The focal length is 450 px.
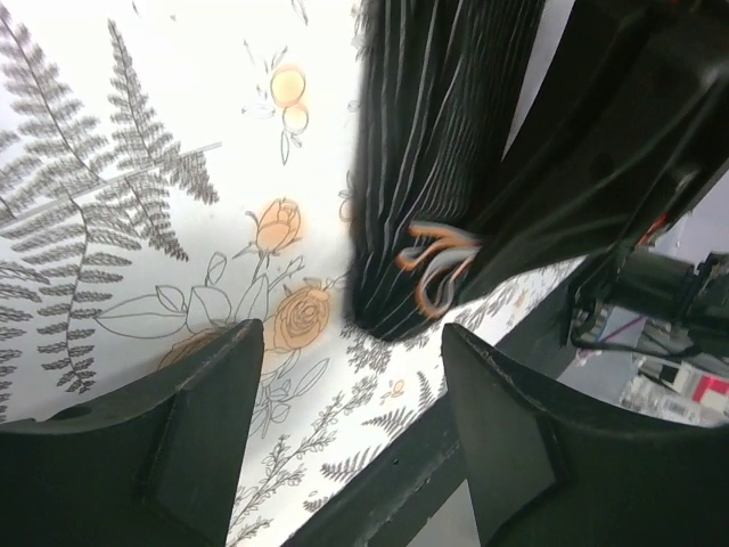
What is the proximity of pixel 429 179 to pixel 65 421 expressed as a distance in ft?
0.47

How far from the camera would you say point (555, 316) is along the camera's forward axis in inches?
14.97

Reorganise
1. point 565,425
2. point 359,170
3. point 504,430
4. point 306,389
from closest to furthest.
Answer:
point 565,425 < point 504,430 < point 359,170 < point 306,389

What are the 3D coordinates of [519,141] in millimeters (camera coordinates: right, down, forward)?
(67, -55, 180)

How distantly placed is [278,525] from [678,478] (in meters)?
0.20

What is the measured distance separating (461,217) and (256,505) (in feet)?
0.51

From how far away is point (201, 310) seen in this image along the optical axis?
14.0 cm

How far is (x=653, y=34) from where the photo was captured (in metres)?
0.13

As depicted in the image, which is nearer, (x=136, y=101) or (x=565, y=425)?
(x=565, y=425)

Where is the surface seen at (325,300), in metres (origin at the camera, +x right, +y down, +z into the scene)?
(-0.012, 0.009, 0.177)

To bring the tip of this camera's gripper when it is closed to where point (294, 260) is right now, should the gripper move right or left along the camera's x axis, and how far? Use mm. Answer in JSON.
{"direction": "left", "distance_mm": 20}

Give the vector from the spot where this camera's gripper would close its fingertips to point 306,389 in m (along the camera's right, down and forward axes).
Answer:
(-0.019, 0.029, 0.039)

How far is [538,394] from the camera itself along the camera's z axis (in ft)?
0.28

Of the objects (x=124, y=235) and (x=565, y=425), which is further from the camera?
(x=124, y=235)

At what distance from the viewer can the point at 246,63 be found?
0.12 meters

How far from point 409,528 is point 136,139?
1.018 ft

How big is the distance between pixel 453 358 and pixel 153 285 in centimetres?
9.0

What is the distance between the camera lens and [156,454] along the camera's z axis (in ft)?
0.23

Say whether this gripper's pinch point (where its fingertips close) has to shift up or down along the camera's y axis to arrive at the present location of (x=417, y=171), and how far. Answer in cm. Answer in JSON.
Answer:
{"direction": "up", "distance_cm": 5.9}

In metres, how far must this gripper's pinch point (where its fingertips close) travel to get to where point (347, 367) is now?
0.06

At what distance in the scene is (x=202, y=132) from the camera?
0.12 m

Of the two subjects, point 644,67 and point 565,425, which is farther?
point 644,67

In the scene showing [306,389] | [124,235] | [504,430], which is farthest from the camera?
[306,389]

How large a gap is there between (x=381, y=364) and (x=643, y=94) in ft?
0.49

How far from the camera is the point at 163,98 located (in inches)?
4.41

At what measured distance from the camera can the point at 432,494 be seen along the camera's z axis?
324mm

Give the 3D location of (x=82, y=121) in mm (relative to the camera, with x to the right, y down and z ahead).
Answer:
(-63, -36, 102)
